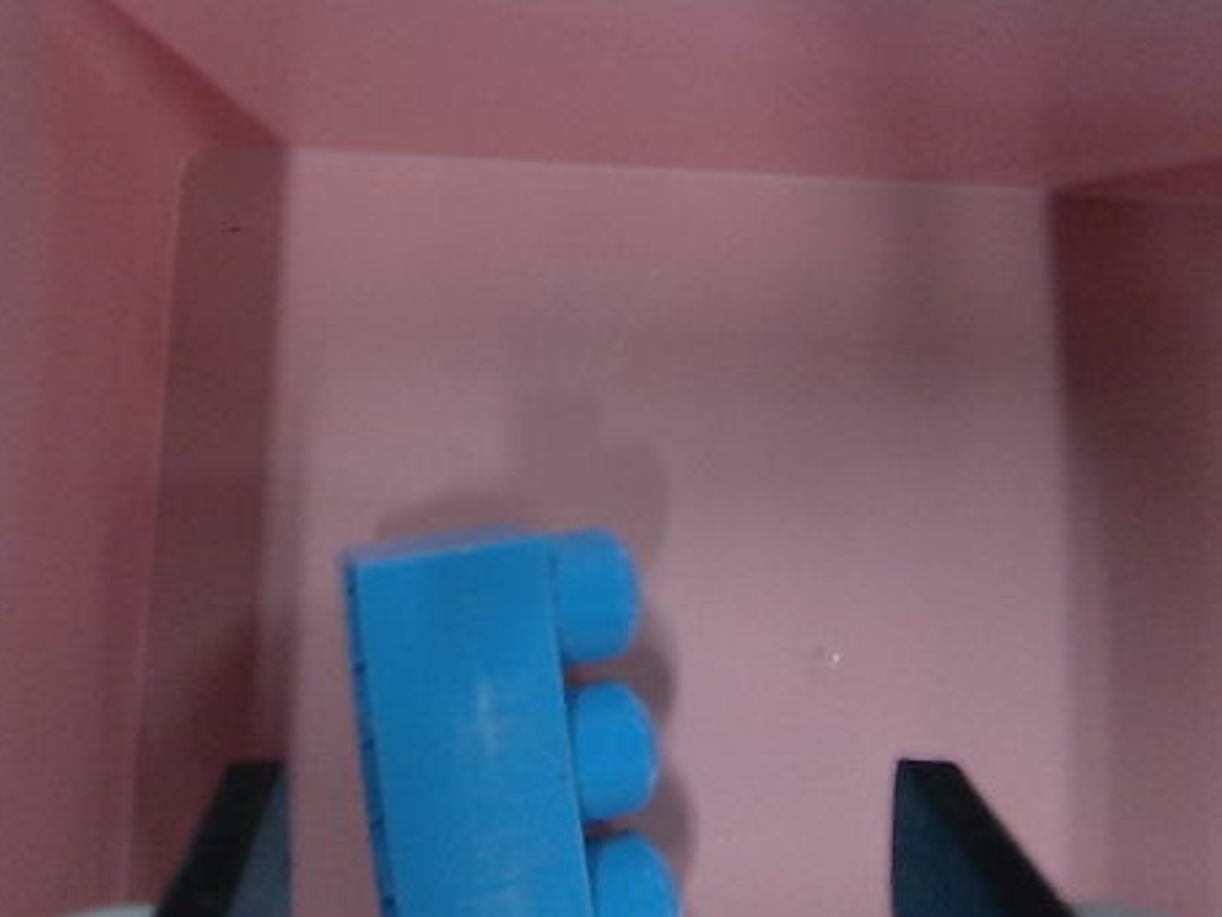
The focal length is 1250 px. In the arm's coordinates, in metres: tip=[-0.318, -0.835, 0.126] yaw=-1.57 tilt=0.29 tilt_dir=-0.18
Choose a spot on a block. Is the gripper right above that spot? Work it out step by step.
Block: pixel (489, 761)
Where the gripper would land: (549, 716)
Offset right in the image ≈ -0.012 m
Offset up in the image ≈ -0.009 m
Image right, in the arm's axes = (cos(yaw), sin(yaw)) = (cos(-1.57), sin(-1.57)) = (0.001, -1.000)
Image up, in the arm's axes = (-sin(yaw), cos(yaw)) = (1.000, 0.001)
Move = offset right * image right + offset up * image up = -0.012 * (0.001, -1.000) + (-0.009) * (1.000, 0.001) = (-0.009, 0.012) m
Goal = tip + move = (-0.318, -0.835) + (-0.009, 0.012) = (-0.327, -0.823) m
Length of the move = sqrt((-0.009)^2 + 0.012^2) = 0.015 m
Lined up (within 0.02 m)? 0.015 < 0.02, so yes
